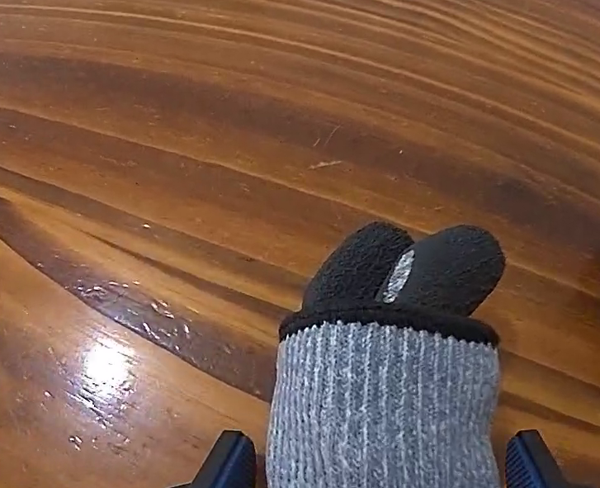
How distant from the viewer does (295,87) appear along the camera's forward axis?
0.193 meters

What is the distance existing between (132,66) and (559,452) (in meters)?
0.215

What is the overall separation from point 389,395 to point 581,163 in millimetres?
146

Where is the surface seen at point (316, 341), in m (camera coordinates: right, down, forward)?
(0.003, 0.018, 0.096)

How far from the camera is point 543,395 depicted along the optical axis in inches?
5.30

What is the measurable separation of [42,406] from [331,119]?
13.8cm

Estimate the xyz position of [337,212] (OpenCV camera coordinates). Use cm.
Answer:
(1.2, -1.0, 16.5)

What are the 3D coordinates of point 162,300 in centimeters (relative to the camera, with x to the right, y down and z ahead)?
(-4.2, 1.6, 15.0)

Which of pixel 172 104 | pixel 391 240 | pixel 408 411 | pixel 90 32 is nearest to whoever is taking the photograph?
pixel 408 411

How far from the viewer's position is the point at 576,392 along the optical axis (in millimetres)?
135

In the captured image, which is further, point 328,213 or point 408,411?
point 328,213

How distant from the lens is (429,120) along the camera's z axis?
0.611 feet

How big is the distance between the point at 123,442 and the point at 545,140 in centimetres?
18.5

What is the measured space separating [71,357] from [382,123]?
0.134m

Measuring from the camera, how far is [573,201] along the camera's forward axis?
170 millimetres

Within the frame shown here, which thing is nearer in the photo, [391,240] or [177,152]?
[391,240]

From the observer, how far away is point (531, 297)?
0.494 feet

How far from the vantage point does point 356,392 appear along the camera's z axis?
0.088 meters

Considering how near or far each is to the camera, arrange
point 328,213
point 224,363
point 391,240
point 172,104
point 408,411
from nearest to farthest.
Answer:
point 408,411, point 391,240, point 224,363, point 328,213, point 172,104

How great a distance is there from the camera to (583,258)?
0.519 feet

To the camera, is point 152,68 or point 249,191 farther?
point 152,68

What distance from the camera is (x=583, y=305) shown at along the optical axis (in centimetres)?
15.0

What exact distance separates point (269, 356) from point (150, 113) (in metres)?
0.106
